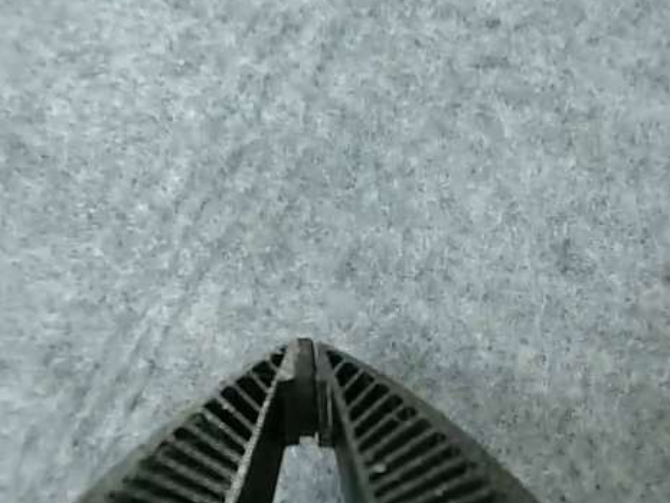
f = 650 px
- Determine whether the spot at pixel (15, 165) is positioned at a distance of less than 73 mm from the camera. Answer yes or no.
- No
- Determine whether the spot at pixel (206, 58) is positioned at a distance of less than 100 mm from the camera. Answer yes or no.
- No
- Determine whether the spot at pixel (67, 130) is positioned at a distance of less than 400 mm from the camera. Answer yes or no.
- Yes
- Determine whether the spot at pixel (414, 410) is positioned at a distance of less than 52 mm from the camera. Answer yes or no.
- No
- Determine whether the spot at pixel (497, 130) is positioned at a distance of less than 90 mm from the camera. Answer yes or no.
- No
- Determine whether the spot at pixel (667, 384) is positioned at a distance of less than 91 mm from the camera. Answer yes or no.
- No
